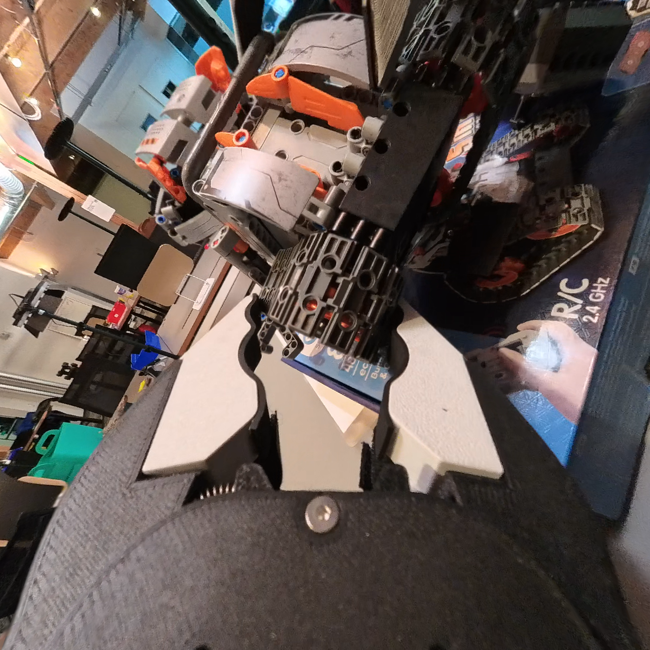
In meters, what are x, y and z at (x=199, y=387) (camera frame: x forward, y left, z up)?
(0.080, 0.037, -0.018)

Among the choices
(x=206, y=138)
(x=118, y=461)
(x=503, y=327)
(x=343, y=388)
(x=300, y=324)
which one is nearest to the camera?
(x=118, y=461)

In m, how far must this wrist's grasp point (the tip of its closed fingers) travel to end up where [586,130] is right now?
0.18

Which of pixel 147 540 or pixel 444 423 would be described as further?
pixel 444 423

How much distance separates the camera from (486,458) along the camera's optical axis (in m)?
0.06

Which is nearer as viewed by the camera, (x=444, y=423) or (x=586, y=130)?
(x=444, y=423)

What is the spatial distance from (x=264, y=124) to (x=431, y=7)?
7.9 centimetres

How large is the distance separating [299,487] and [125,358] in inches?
148.43

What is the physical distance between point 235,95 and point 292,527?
163mm

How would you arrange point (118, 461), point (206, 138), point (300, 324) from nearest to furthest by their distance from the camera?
1. point (118, 461)
2. point (300, 324)
3. point (206, 138)

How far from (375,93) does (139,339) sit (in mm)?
3955

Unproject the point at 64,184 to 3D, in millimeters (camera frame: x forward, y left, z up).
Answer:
(4780, 4572, 2460)

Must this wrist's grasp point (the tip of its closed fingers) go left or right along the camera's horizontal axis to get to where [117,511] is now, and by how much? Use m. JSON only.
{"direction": "left", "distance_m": 0.040}

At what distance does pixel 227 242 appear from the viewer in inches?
5.59

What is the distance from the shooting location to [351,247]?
97 millimetres

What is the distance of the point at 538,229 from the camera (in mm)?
157

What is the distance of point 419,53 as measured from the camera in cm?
10.3

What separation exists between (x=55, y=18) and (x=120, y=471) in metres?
7.71

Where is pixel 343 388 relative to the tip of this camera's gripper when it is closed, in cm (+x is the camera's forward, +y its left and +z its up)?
(5.7, -1.4, -6.4)

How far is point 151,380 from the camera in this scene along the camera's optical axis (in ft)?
5.90

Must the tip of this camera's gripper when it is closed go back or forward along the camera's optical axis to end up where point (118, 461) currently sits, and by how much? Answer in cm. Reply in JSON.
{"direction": "back", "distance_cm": 9.0}

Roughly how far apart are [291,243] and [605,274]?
0.15 metres

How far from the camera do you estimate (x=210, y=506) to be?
50mm

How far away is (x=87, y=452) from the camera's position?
69.64 inches

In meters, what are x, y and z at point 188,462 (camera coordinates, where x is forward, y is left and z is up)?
(0.061, 0.031, -0.031)

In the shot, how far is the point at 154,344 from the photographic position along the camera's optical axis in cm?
192.5

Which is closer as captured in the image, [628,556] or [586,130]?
[628,556]
